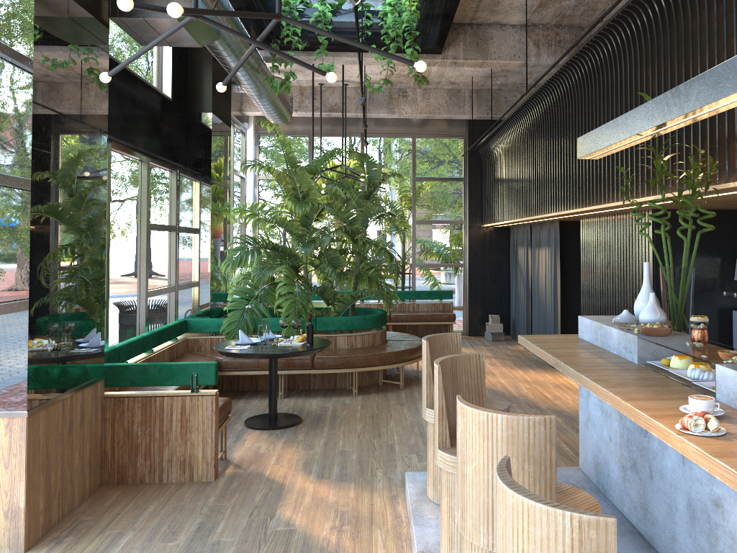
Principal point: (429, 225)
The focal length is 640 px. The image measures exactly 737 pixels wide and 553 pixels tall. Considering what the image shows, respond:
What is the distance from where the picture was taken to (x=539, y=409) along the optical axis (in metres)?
6.60

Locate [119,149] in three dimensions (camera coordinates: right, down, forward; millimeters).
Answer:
(-2819, -691, 5816)

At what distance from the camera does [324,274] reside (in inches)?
350

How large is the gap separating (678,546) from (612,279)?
4002 millimetres

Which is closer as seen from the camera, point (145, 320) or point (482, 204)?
point (145, 320)

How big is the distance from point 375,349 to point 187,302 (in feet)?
7.49

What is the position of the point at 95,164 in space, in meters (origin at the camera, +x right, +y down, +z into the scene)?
(-2.32, -0.42, 4.43)

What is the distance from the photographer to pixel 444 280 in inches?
475

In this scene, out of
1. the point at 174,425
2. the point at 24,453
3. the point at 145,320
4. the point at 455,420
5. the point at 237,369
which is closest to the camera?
the point at 455,420

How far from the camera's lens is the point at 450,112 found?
11.3 meters

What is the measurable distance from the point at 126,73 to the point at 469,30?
403cm

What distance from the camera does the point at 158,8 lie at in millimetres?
2760

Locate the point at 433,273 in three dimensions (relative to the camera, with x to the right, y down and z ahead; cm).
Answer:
(8, 90, 1205)

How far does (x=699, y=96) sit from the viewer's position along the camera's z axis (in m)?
2.84

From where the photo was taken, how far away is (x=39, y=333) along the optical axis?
369 cm

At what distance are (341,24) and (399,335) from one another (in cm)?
406

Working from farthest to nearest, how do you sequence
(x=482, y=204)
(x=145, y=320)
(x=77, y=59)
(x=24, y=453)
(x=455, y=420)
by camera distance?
(x=482, y=204) → (x=145, y=320) → (x=77, y=59) → (x=24, y=453) → (x=455, y=420)

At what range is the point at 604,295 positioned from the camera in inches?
278

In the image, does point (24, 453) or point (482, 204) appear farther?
point (482, 204)

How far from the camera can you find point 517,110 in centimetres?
853

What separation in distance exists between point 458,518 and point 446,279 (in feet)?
31.7

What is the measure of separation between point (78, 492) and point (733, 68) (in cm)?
454

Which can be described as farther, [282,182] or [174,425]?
[282,182]
